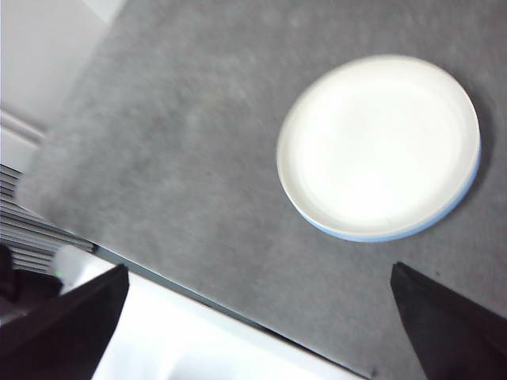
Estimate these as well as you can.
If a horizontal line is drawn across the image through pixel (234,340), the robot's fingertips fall above it.
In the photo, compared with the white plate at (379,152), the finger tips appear lower.
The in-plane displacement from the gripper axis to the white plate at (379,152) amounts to 13.0 centimeters right and 3.3 centimeters down.
